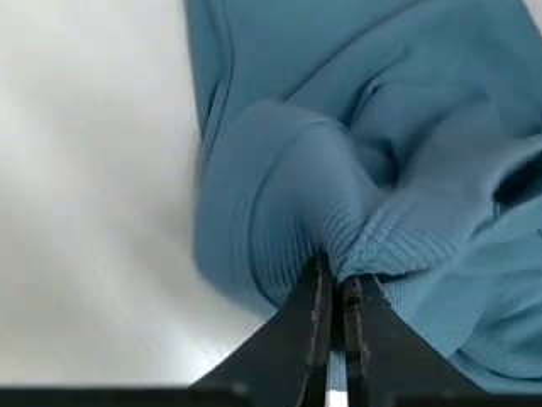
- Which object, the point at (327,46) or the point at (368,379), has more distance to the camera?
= point at (327,46)
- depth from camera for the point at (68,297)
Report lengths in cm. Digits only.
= 31.0
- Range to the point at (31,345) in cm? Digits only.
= 30.5
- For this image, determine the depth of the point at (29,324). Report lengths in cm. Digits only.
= 30.6
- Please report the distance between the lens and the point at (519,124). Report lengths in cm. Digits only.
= 34.8
